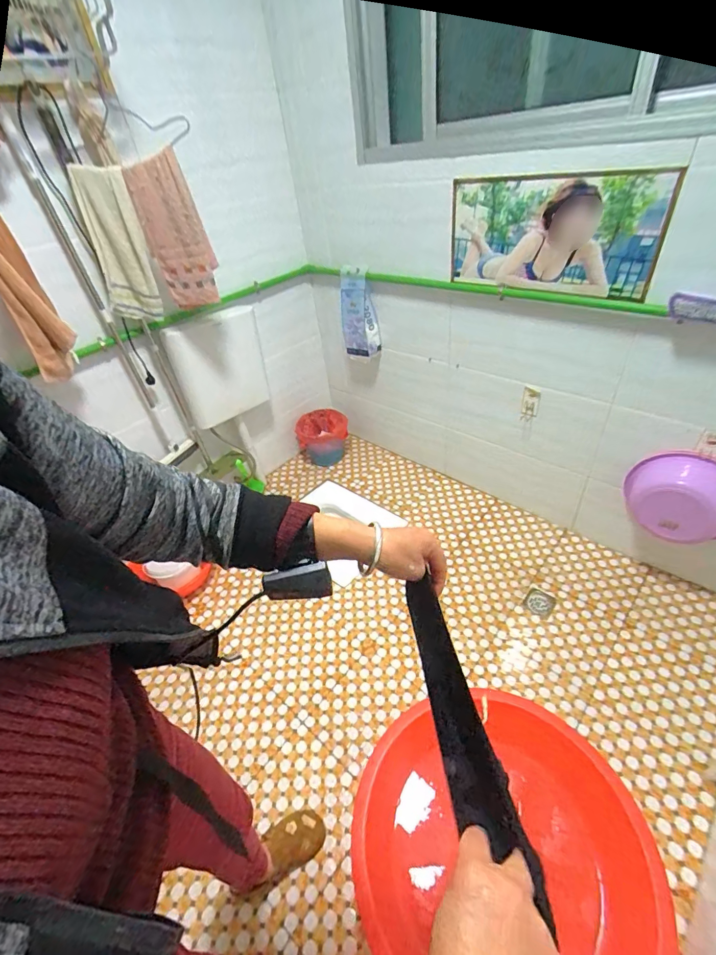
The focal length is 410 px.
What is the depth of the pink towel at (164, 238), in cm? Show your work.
Opposite edges: (146, 158), (204, 306)
Physical size: about 47.4 cm
Size in pixels = sqrt((204 - 146)^2 + (306 - 158)^2) = 159 px
Distance from the camera = focal length * physical size / size in pixels = 410 * 47.4 / 159 = 122.2 cm
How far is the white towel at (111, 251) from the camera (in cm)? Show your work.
Opposite edges: (93, 165), (145, 321)
Physical size: about 49.6 cm
Size in pixels = sqrt((145 - 93)^2 + (321 - 165)^2) = 164 px
Distance from the camera = focal length * physical size / size in pixels = 410 * 49.6 / 164 = 124.0 cm
